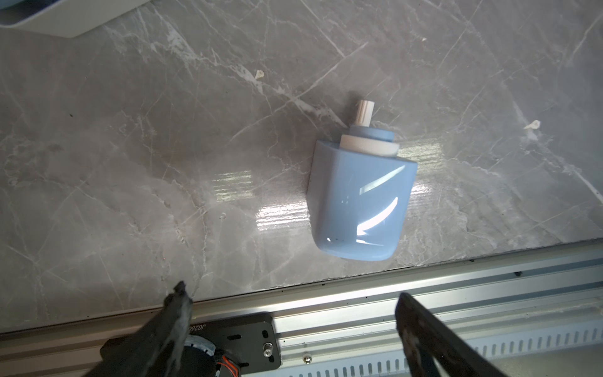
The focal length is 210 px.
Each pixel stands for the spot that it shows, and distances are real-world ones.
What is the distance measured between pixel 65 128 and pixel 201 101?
121mm

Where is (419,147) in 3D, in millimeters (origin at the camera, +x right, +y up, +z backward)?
(113, 33, -193)

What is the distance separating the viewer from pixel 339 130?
0.187 metres

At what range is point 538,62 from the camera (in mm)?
176

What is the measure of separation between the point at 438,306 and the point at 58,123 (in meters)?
0.413

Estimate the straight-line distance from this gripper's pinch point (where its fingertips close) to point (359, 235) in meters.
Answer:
0.054

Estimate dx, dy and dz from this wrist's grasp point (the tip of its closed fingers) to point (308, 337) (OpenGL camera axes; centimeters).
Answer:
(1.5, -11.6, -15.1)

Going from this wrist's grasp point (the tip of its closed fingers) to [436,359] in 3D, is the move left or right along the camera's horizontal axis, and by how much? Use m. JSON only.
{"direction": "right", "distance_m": 0.049}

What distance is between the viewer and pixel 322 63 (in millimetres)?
173

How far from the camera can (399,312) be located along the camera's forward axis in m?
0.096

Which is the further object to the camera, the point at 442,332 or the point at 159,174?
the point at 159,174

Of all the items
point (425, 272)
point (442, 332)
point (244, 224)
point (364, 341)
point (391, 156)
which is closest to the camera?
point (442, 332)

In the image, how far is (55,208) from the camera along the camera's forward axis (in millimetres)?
200

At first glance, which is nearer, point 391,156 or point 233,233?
point 391,156

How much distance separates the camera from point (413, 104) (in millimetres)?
183

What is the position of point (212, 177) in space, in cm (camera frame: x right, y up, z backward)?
(-7.7, 0.7, -19.6)

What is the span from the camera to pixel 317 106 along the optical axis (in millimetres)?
182

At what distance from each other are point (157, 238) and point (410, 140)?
0.258 meters

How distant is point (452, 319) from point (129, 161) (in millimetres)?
375

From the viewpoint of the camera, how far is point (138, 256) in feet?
0.707

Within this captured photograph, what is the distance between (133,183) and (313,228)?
17.4 centimetres

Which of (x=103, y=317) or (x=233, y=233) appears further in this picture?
(x=103, y=317)

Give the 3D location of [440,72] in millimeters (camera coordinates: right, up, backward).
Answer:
(121, 89, -177)

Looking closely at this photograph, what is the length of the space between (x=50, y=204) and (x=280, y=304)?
9.56 inches

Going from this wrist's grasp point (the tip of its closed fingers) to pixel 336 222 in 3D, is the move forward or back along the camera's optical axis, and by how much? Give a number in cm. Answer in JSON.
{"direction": "forward", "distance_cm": 3.0}

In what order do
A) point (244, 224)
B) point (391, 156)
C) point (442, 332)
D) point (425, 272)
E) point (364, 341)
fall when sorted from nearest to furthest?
1. point (442, 332)
2. point (391, 156)
3. point (244, 224)
4. point (425, 272)
5. point (364, 341)
